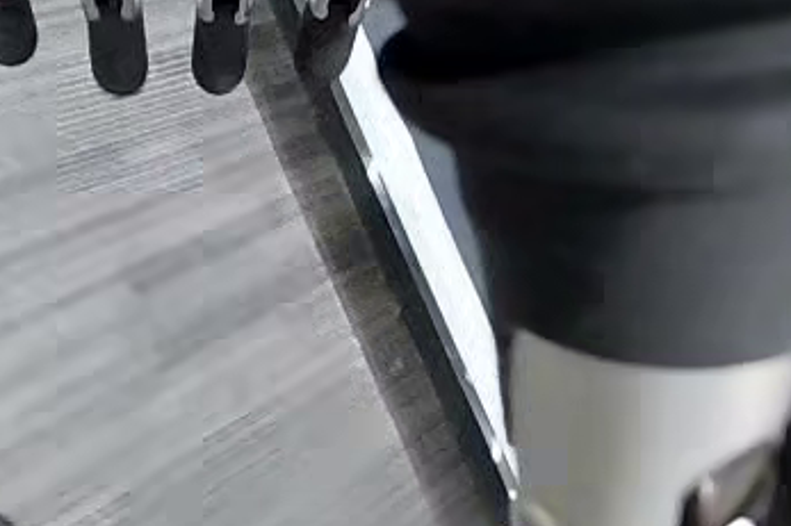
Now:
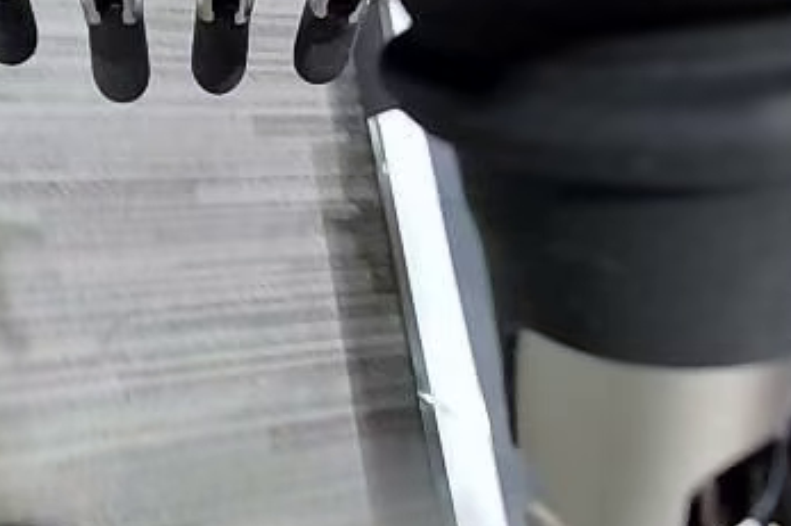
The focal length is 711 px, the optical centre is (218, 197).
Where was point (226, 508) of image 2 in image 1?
[264, 227]
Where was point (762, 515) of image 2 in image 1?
on the gripper
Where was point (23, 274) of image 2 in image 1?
hidden
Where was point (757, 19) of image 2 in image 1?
on the gripper
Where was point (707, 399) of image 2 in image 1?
on the gripper
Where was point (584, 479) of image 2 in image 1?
on the gripper
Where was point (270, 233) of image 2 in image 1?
out of view
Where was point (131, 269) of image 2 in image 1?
hidden
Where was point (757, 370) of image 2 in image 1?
on the gripper
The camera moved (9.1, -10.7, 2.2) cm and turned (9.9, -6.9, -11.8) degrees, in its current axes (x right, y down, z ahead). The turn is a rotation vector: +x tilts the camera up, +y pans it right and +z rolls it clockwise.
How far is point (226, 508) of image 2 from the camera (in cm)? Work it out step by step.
In image 1: (264, 227)
Lens distortion: small
Without the rotation = (264, 227) rotated by (-9.9, 6.9, 11.8) degrees = (332, 371)
Shift in y = 371 - 508 = -137 px
Pixels from centre = 371 - 197 = 174 px
Depth = (focal length * move down - pixels from centre * move ahead) / shift = (711 * (-10.7) - 174 * 2.2) / (-137) = (-7607.7 - 382.8) / (-137) = -7990.5 / (-137) = 58.3 cm
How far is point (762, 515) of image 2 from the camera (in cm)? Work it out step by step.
In image 1: it moves with the camera, so can't triangulate
Estimated depth: about 7.4 cm
